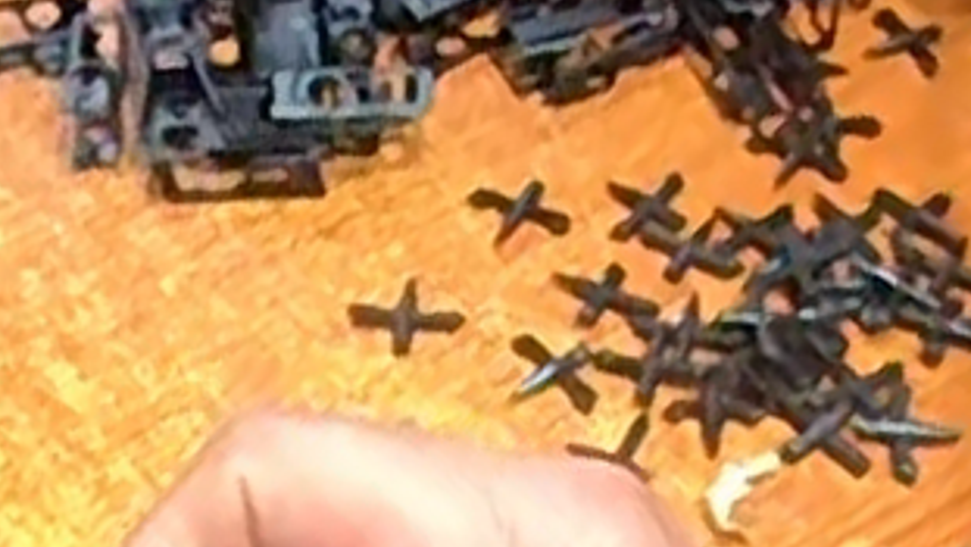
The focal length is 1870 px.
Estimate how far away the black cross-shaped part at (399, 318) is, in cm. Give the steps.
Endpoints: (347, 308), (465, 322)
True size: about 2.6 cm
Size in pixels = sqrt((465 - 347)^2 + (322 - 308)^2) = 119 px
Depth = focal length * true size / size in pixels = 1870 * 2.6 / 119 = 40.9 cm
